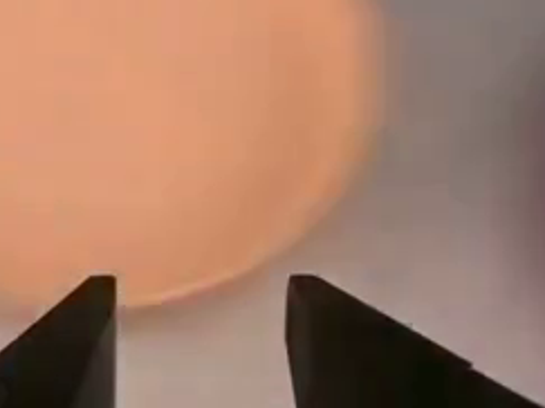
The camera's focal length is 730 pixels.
> Distance of the spot at [326, 292] relative to the spot at [324, 265]? Report lengths in millimeters. Digits only.
142
> Estimate the distance between the camera and the spot at [449, 227]. Report lengths in millimeters. Digits only.
259
> At what distance from the camera does the peach plate located at [93, 61] appear? Report lengths in millimeters. Digits only. Answer 'absent' if you can't see it.
247
